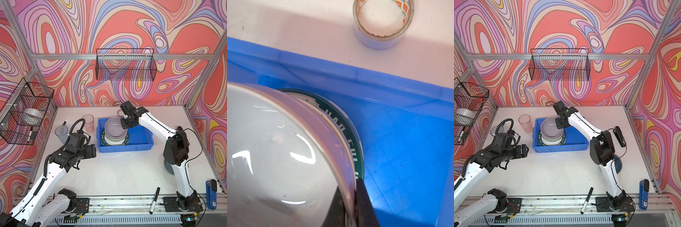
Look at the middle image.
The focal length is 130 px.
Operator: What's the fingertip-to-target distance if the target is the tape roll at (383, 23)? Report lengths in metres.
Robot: 0.226 metres
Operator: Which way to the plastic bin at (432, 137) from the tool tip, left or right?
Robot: right
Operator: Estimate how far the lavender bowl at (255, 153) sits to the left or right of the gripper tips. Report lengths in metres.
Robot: left 0.084 metres
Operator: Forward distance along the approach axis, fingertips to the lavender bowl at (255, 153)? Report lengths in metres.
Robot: 0.026 metres
